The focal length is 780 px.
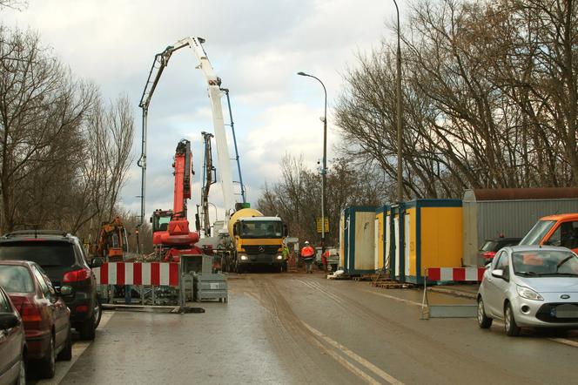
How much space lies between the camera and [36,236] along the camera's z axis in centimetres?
1278

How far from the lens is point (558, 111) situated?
2622 cm

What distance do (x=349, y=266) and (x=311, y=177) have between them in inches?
1640

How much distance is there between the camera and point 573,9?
24.0 m

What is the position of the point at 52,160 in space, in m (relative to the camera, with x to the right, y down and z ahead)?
(-9.26, -1.24, 30.59)

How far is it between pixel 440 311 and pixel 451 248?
10726 mm

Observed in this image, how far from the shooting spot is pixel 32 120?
2902 cm

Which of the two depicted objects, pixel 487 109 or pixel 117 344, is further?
pixel 487 109

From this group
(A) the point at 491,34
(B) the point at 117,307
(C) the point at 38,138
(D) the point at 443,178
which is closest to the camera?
(B) the point at 117,307

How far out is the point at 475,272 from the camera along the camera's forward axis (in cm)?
1722

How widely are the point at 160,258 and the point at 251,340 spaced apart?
1890cm

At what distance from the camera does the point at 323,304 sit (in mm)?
19969

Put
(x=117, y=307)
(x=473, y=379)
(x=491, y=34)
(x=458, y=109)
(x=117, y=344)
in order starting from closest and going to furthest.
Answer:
(x=473, y=379)
(x=117, y=344)
(x=117, y=307)
(x=491, y=34)
(x=458, y=109)

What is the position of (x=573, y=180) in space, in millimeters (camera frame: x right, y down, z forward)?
(13831, -572, 38000)

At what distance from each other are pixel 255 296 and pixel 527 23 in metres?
11.8

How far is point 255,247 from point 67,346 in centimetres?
3070

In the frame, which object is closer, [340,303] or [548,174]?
[340,303]

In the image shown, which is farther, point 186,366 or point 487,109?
point 487,109

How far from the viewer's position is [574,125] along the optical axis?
2486 centimetres

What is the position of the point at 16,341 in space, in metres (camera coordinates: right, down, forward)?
(-2.52, 1.38, 7.25)

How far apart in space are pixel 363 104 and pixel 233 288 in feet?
64.9

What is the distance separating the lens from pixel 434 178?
162 feet

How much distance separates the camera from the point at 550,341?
12328 mm
